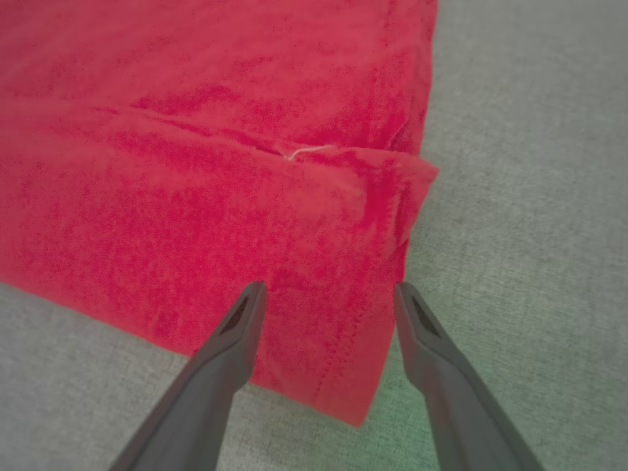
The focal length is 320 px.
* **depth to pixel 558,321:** 125 millimeters.
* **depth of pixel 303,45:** 159 millimeters.
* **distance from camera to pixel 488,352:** 122 millimeters.
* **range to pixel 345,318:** 122 millimeters.
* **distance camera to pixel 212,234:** 133 millimeters.
